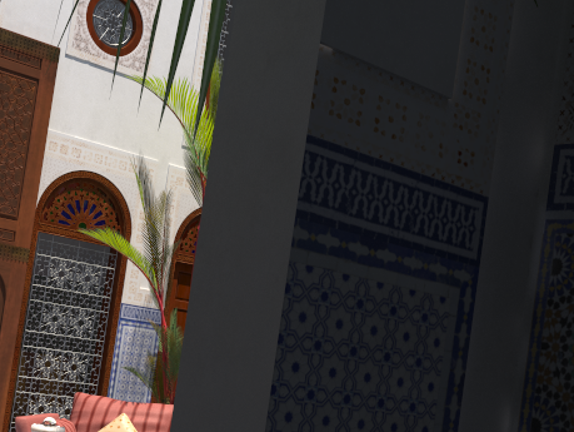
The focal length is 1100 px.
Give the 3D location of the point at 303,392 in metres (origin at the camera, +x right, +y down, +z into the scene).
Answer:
(0.02, 0.20, 1.26)

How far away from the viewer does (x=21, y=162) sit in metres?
6.07

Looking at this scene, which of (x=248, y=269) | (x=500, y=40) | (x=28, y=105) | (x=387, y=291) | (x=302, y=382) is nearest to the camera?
(x=248, y=269)

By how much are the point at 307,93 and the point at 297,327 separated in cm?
30

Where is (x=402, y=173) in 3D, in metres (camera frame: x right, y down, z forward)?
(0.14, -0.05, 1.37)

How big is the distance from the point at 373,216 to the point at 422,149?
0.12m

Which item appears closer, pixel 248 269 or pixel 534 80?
pixel 248 269

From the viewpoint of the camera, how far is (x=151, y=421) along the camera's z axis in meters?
5.41

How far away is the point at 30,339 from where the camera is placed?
8.69 m

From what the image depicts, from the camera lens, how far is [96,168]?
6.45 metres

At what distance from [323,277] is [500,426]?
42 cm

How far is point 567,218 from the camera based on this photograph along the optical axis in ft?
5.08

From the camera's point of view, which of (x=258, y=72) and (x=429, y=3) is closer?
(x=258, y=72)

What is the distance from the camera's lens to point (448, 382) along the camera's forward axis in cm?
143

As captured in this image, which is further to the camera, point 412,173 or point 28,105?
point 28,105

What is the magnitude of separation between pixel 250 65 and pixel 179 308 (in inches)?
228

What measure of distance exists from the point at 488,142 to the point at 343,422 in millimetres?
444

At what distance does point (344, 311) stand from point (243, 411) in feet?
0.94

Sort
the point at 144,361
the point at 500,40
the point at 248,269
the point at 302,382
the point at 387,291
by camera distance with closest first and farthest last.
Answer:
the point at 248,269
the point at 302,382
the point at 387,291
the point at 500,40
the point at 144,361

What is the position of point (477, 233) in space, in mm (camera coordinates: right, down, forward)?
(256, 24, 1472)

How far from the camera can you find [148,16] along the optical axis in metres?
6.71

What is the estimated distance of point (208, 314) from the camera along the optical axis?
112cm

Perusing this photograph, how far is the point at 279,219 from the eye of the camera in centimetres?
107
